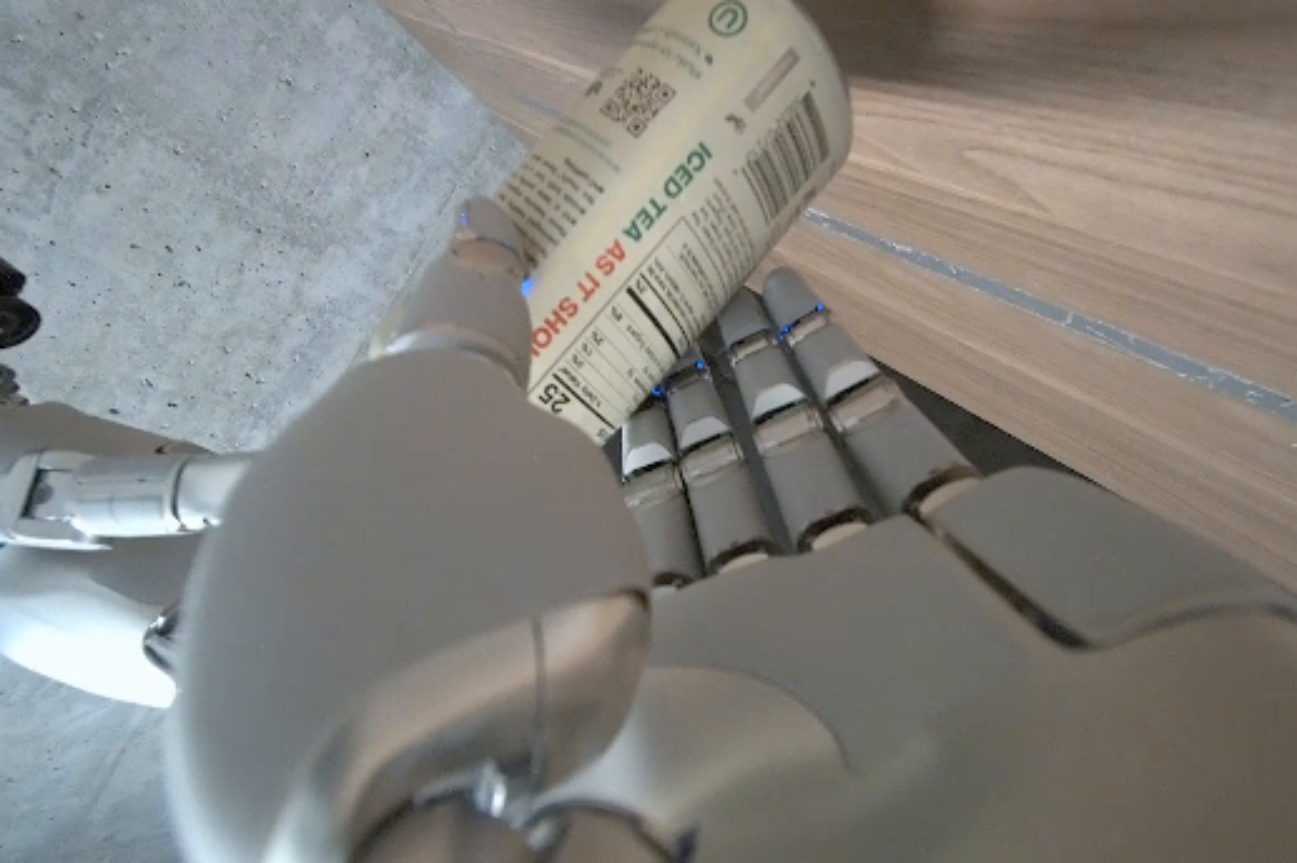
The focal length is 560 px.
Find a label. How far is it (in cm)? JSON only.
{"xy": [656, 194], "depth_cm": 12.1}
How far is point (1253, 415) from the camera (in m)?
0.250
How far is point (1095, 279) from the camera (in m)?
0.241
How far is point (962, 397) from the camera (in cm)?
51.5
